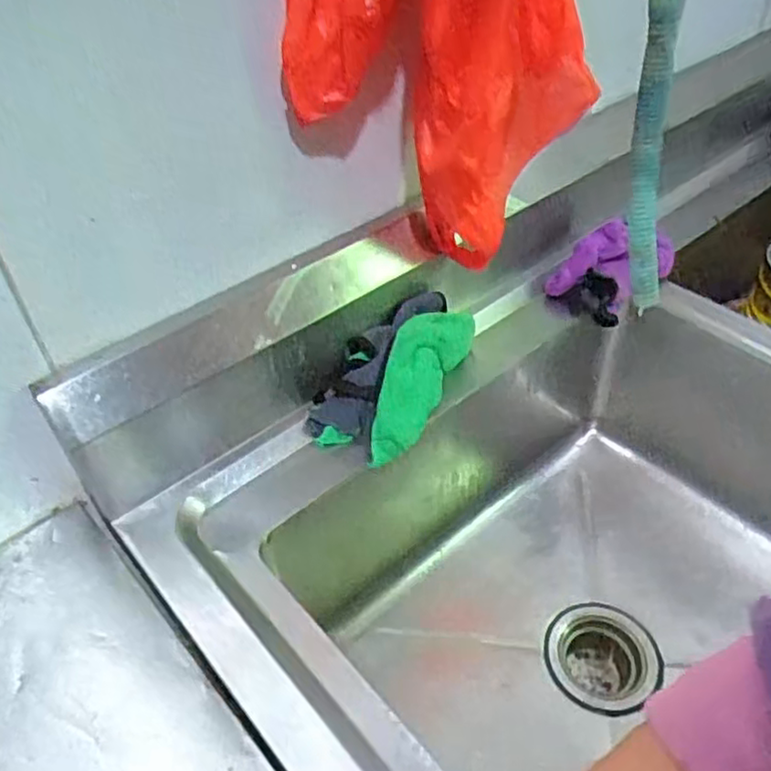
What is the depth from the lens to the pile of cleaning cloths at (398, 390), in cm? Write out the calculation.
Opposite edges: (321, 446), (468, 312)
Actual span across the line of sight ≈ 19.2 cm
Span in pixels = √((468 − 321)² + (446 − 312)²) = 199 px
Focal length ≈ 690 px
Depth = focal length × actual span ÷ span in pixels = 690 × 19.2 ÷ 199 = 66.6 cm
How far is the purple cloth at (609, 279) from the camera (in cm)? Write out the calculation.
Opposite edges: (570, 313), (658, 232)
Actual span across the line of sight ≈ 13.1 cm
Span in pixels = √((658 − 570)² + (313 − 232)²) = 120 px
Depth = focal length × actual span ÷ span in pixels = 690 × 13.1 ÷ 120 = 75.3 cm
